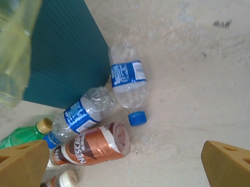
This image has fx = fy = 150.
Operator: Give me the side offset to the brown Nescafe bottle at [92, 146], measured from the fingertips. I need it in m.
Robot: Left: 0.051 meters.
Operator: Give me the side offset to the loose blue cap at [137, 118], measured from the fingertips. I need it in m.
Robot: Right: 0.020 meters.
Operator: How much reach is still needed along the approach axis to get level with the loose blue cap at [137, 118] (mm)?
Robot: Approximately 144 millimeters.
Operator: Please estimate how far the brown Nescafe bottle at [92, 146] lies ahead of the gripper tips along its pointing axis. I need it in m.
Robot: Approximately 0.102 meters.
